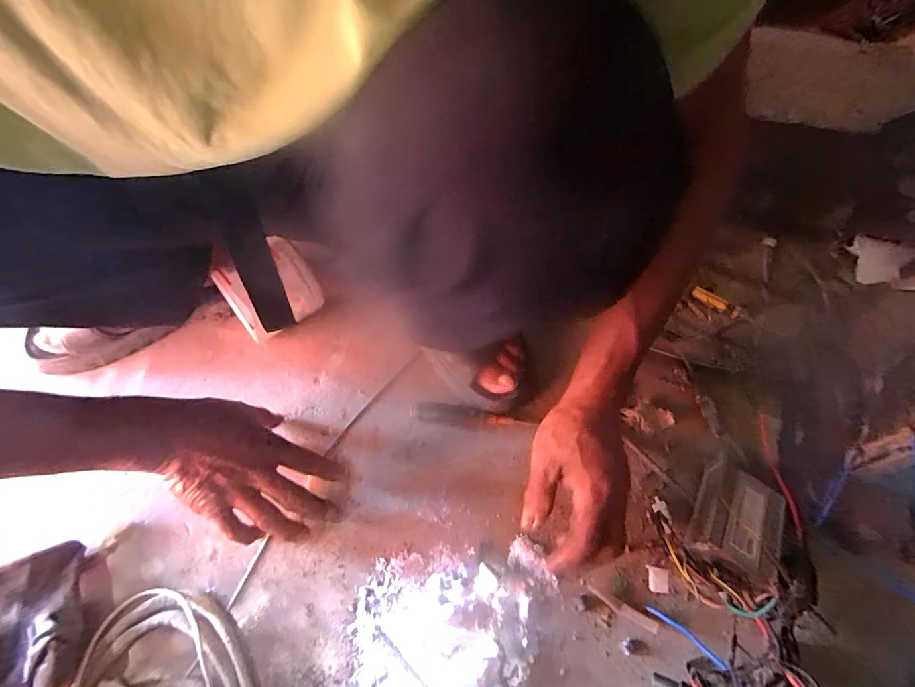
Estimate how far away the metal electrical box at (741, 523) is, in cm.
40.1
